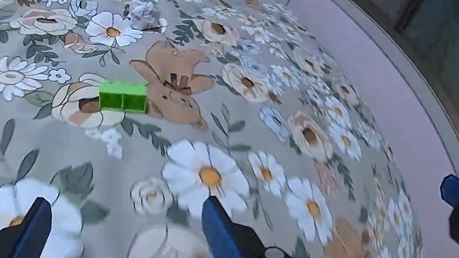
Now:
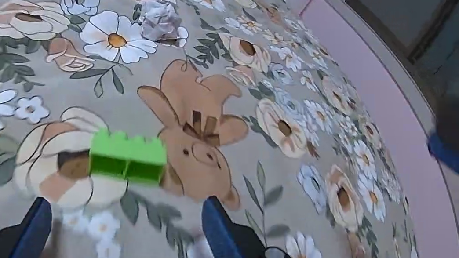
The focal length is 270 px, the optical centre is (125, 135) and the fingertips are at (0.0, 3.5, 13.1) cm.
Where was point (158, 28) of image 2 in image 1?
[143, 20]
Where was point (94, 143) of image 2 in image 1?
[100, 88]
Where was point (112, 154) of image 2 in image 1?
[111, 91]
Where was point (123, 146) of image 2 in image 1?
[118, 87]
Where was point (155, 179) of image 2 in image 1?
[142, 109]
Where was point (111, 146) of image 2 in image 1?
[111, 88]
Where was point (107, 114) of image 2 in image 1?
[109, 76]
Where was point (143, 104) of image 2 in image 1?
[134, 70]
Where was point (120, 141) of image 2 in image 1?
[117, 85]
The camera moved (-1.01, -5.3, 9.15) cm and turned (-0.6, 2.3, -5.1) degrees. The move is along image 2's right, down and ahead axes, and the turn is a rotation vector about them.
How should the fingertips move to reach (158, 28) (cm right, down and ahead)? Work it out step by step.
Same point in image 1: (143, 20)
Lens distortion: small
Corrected for the turn = (143, 20) rotated by (0.6, -2.3, 5.1) degrees = (142, 19)
Parallax in x = 142 - 158 = -16 px
Pixels from centre = 142 - 125 = 17 px
Depth = (focal length · move right - pixels from centre · move ahead) / parallax = (270 · (-1.01) - 17 · 9.15) / (-16) = (-272.7 - 155.55) / (-16) = -428.25 / (-16) = 26.8 cm
Right of the camera ≈ 3.4 cm
Down from the camera ≈ -11.3 cm
Offset = (right, down, depth) - fingertips = (3.4, -11.3, 26.8) - (0.0, 3.5, 13.1) = (3.4, -14.8, 13.7) cm
Would the fingertips close on that exact spot? no
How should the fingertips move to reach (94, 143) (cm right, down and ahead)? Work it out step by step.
Same point in image 1: (100, 88)
Lens distortion: small
Corrected for the turn = (100, 88) rotated by (0.6, -2.3, 5.1) degrees = (93, 82)
Parallax in y = 82 - 143 = -61 px
Pixels from centre = 82 - 135 = -53 px
Depth = (focal length · move down - pixels from centre · move ahead) / parallax = (270 · (-5.3) - (-53) · 9.15) / (-61) = (-1431 - (-484.95)) / (-61) = -946.05 / (-61) = 15.5 cm
Right of the camera = (x - centre x) · depth / focal length = (94 - 125) · 15.5 / 270 = -1.8 cm
Down from the camera = (y - centre y) · depth / focal length = (143 - 135) · 15.5 / 270 = 0.5 cm
Offset = (right, down, depth) - fingertips = (-1.8, 0.5, 15.5) - (0.0, 3.5, 13.1) = (-1.8, -3.0, 2.4) cm
Would the fingertips close on that exact spot? no
